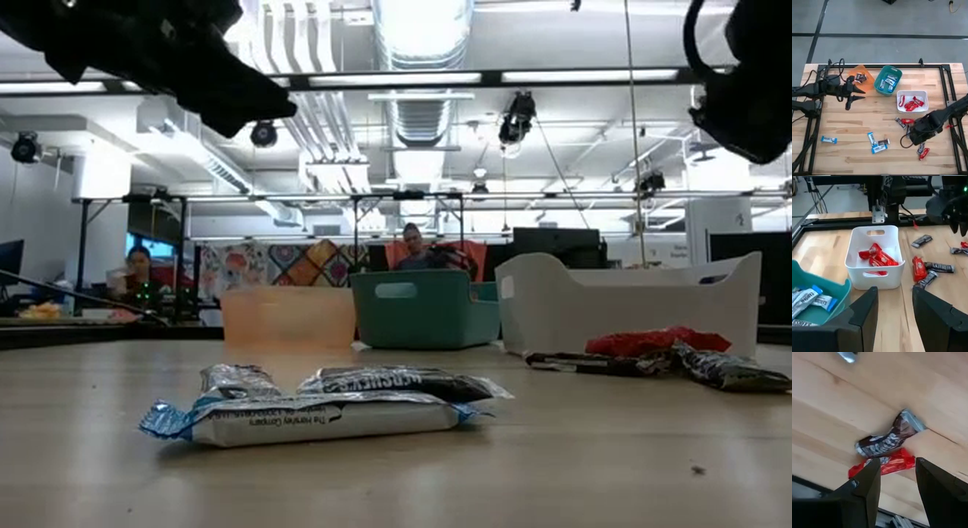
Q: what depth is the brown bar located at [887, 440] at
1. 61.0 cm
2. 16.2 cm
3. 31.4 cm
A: 2
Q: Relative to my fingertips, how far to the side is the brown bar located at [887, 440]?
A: left by 1.0 cm
